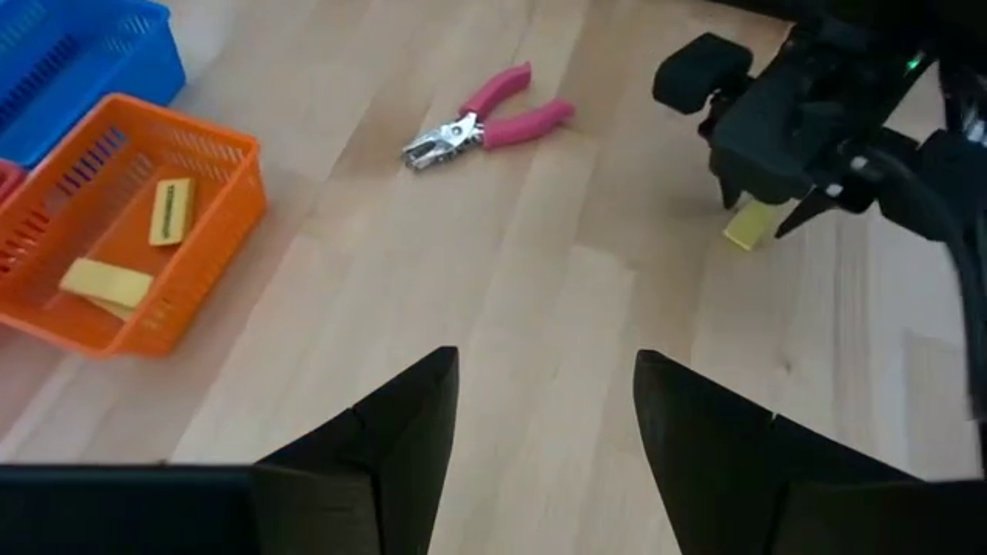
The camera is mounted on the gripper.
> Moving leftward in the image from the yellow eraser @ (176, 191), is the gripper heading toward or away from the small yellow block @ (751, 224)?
away from
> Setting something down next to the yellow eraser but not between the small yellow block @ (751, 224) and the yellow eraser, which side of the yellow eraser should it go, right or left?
left
